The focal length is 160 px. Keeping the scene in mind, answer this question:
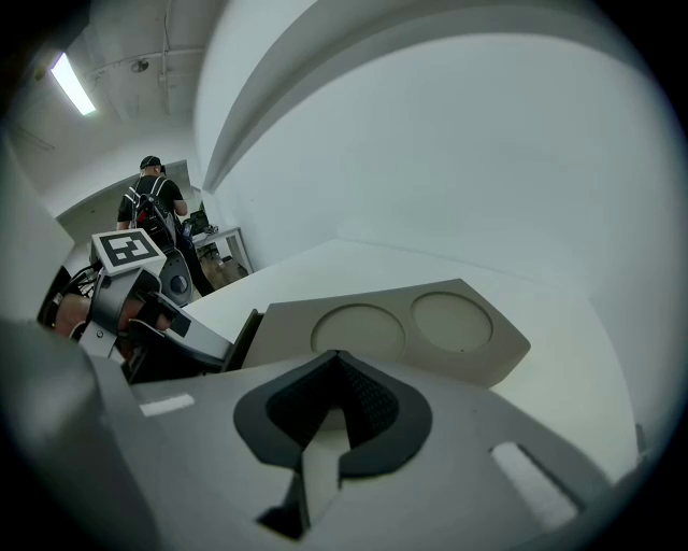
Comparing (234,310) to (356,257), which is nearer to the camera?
(234,310)

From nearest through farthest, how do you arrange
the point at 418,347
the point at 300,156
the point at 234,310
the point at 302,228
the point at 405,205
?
the point at 418,347 → the point at 234,310 → the point at 405,205 → the point at 300,156 → the point at 302,228

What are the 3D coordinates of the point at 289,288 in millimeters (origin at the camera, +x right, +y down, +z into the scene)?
(-112, 34, 338)

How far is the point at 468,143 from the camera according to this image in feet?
0.76

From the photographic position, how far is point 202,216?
2.23 metres

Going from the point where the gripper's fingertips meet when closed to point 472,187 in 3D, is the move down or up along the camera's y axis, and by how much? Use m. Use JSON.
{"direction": "up", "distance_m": 0.235}

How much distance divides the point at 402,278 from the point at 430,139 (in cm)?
32.3

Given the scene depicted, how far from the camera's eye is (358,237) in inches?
21.39

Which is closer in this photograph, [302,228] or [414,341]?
[414,341]

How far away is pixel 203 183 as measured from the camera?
68.82 inches

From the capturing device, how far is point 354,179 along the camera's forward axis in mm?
458

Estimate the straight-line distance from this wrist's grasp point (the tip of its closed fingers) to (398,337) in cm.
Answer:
5.8

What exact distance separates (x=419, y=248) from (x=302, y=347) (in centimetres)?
39.8

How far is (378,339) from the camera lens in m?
0.13

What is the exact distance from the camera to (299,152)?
55.1cm

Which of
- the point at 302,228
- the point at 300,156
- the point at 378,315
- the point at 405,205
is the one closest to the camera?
the point at 378,315

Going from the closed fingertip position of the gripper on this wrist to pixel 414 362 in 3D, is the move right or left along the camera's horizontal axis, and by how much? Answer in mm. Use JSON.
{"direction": "right", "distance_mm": 63}

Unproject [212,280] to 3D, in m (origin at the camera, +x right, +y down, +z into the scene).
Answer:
(-2.120, 0.120, 2.240)

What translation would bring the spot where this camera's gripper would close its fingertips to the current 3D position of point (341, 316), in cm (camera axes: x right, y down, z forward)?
(0.6, -1.2, 4.1)

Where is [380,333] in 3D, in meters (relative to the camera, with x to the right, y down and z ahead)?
(0.032, 0.052, 0.133)

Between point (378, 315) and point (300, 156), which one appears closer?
point (378, 315)

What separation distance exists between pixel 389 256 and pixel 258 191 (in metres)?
0.97

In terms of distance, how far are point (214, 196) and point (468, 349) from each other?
3240mm

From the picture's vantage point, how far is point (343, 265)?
1.333 feet

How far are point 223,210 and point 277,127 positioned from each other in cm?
194.5

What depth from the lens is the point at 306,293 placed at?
1.039 ft

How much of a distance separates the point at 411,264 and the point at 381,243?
149 mm
